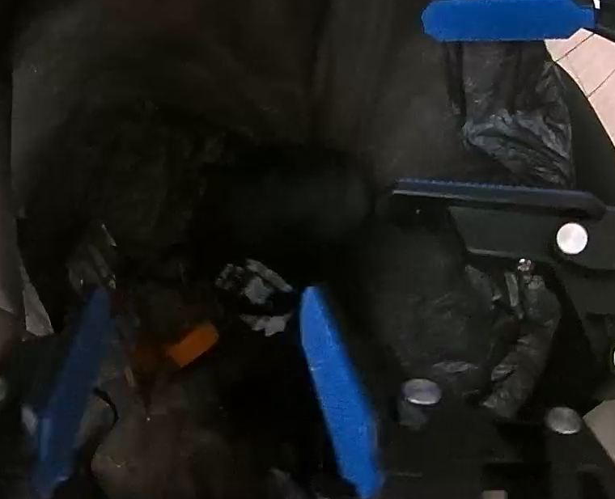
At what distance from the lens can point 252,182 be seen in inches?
9.88

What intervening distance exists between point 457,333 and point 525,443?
0.13 metres

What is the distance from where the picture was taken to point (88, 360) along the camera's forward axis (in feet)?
0.30

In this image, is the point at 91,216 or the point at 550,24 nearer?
the point at 550,24

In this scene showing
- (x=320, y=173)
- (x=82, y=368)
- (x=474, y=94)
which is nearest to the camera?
(x=82, y=368)

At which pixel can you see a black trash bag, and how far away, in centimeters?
[501,121], 18.1 centimeters

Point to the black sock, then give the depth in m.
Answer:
(303,190), 0.250 m

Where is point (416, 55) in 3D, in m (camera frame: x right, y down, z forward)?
(0.044, -0.072, 0.179)

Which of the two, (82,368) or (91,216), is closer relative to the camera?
(82,368)

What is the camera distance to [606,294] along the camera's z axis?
0.277 ft

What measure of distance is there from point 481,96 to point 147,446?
181 mm

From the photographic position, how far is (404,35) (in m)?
0.17

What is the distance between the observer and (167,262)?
9.30 inches

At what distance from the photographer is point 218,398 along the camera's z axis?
0.22 metres

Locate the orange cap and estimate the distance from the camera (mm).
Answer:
(189,343), 236 mm

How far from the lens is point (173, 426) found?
0.19 m

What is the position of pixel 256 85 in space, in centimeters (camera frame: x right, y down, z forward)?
(-2.2, -7.4, 21.5)

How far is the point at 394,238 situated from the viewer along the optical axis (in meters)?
0.23

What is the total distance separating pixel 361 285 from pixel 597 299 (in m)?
0.15

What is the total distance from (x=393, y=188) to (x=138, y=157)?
15.4 cm
